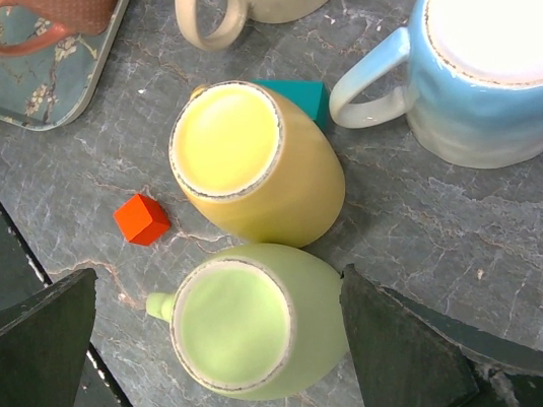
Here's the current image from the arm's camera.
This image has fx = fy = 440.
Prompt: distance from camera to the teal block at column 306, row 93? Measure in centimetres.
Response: 26.8 cm

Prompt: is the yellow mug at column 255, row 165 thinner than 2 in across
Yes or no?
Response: No

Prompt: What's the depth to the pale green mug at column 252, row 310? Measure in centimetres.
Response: 18.1 cm

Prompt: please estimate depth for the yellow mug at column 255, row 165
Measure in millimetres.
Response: 190 mm

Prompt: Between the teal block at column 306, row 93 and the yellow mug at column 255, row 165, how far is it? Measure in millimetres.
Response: 102 mm

